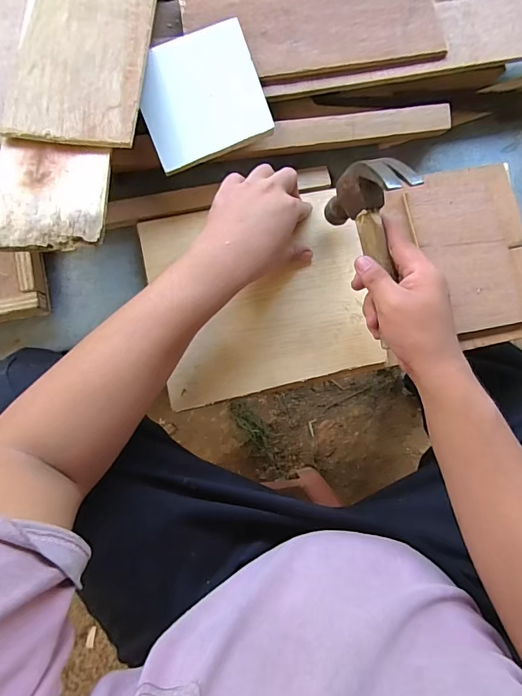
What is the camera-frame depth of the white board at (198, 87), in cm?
45.2
